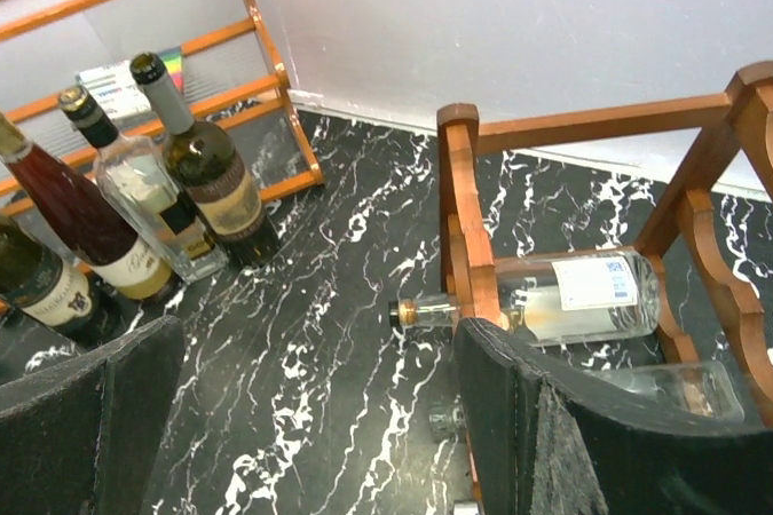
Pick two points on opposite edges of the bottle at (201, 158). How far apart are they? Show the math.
Real size: about 7.0 cm
Edge pixels: (173, 178), (231, 139)
Size in the image = sqrt((231 - 173)^2 + (178 - 139)^2) = 70 px
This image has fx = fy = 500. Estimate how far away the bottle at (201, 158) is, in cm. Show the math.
Depth = focal length * real size / size in the image = 500 * 7.0 / 70 = 50.0 cm
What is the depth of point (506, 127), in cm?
36.7
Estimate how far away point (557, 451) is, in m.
0.084
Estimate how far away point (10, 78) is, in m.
0.677
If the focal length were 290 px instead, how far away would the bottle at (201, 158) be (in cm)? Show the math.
Depth = focal length * real size / size in the image = 290 * 7.0 / 70 = 29.0 cm
